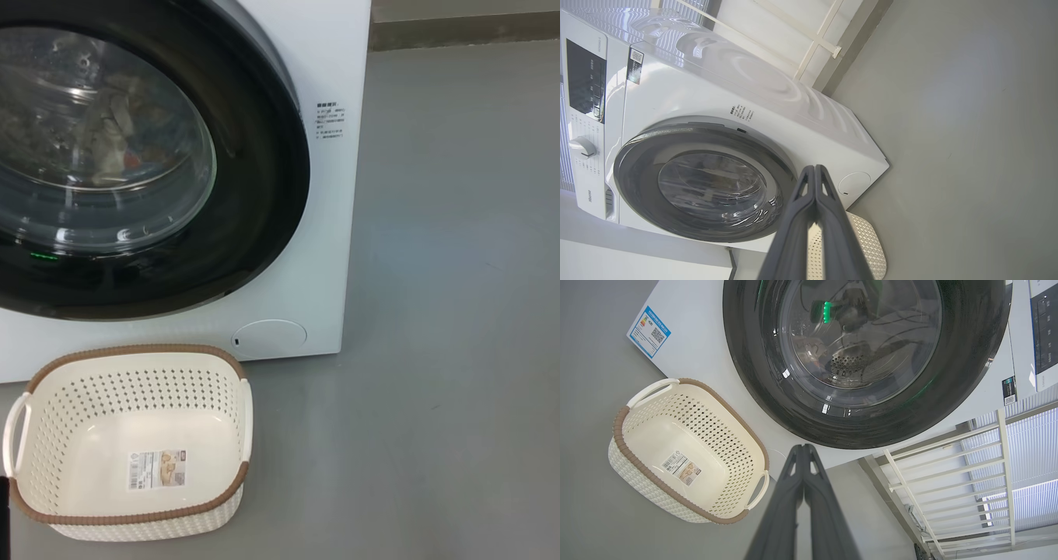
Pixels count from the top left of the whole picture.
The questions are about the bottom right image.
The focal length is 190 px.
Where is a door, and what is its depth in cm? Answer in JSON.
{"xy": [755, 377], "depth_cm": 37.2}
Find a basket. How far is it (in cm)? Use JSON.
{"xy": [676, 435], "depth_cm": 43.6}
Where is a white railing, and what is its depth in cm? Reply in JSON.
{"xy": [954, 466], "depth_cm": 142.0}
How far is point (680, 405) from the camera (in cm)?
41.8
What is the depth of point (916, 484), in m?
1.58
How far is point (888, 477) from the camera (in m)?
1.69
